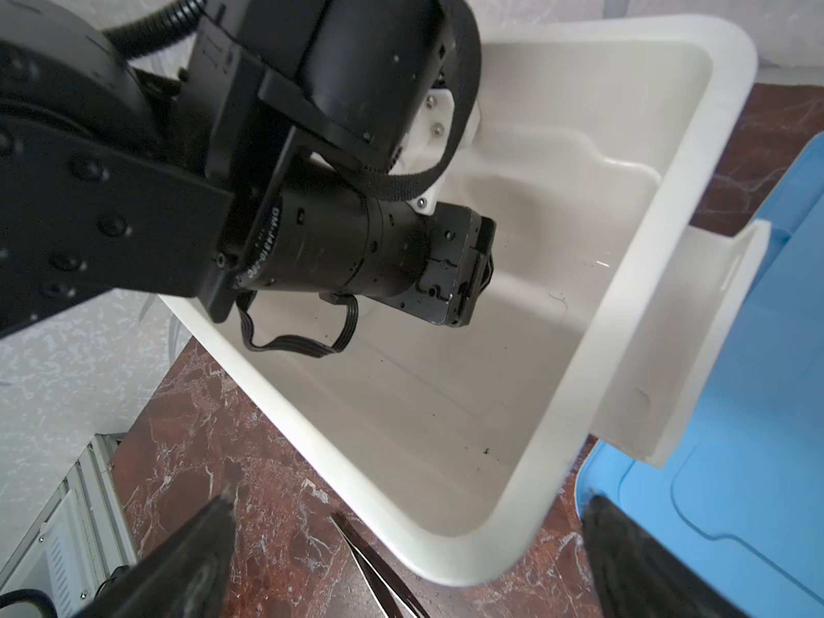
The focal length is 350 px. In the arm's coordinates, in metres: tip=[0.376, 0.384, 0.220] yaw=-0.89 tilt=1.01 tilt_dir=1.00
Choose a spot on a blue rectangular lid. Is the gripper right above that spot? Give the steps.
Blue rectangular lid: at (793, 456)
Where the gripper would land: (452, 507)
Error right in the image ≈ 0.156 m
Error up in the image ≈ 0.021 m
Image right, in the arm's axes = (cos(yaw), sin(yaw)) = (cos(-0.89), sin(-0.89)) = (0.629, -0.777)
Image up, in the arm's axes = (-sin(yaw), cos(yaw)) = (0.777, 0.629)
Move = error right · image right + error up · image up = 0.156 · (0.629, -0.777) + 0.021 · (0.777, 0.629) = (0.114, -0.108) m
Target = tip + move = (0.376, 0.384) + (0.114, -0.108) = (0.490, 0.276) m
Distance to move = √(0.114² + (-0.108)²) = 0.157 m
Lined up (within 0.02 m)? 0.157 ≥ 0.02, so no
